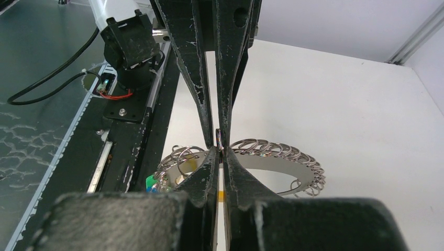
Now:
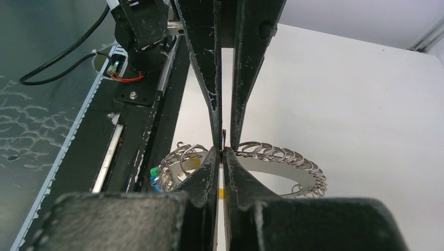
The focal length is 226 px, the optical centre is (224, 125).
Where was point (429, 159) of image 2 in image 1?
[411, 165]
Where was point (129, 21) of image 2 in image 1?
[117, 41]
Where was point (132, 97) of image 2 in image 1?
[121, 114]
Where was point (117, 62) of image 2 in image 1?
[107, 80]
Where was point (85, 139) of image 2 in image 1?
[73, 157]
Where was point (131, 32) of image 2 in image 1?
[119, 51]
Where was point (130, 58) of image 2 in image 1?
[119, 77]
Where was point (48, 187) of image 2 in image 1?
[35, 207]
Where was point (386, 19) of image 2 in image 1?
[363, 35]
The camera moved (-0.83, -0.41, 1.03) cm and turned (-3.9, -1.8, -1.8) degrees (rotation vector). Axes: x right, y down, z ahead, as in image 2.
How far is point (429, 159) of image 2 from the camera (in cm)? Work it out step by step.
Same point in image 1: (411, 165)
Lens distortion: small
With the camera's turn undone = (411, 165) rotated by (3.9, 1.8, 1.8) degrees = (420, 156)
Parallax in x = 420 - 429 = -9 px, too small to triangulate
Depth ≈ 46.7 cm
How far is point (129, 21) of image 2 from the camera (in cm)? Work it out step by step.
Same point in image 1: (117, 41)
Lens distortion: small
With the camera's turn undone = (117, 41) rotated by (3.9, 1.8, 1.8) degrees = (126, 21)
Parallax in x = 126 - 129 = -3 px, too small to triangulate
Depth ≈ 33.4 cm
